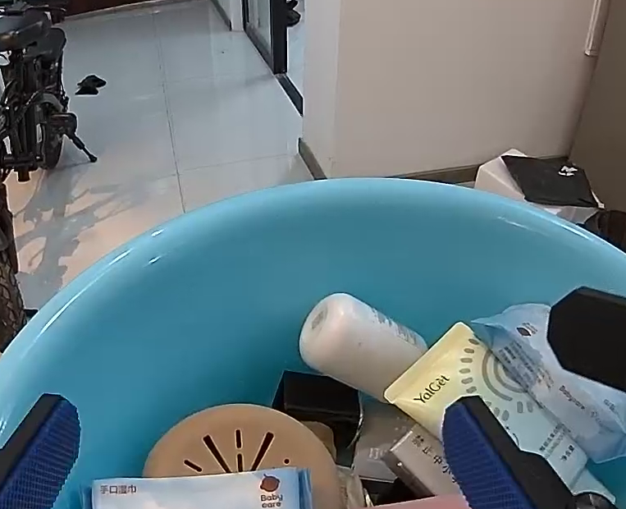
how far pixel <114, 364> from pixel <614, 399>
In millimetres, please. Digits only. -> 204
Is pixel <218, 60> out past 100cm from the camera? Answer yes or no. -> yes
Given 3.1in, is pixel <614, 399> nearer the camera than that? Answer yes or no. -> no
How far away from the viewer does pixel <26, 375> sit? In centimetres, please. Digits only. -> 14.9
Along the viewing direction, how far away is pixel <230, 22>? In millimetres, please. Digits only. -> 2890
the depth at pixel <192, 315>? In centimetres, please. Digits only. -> 21.3
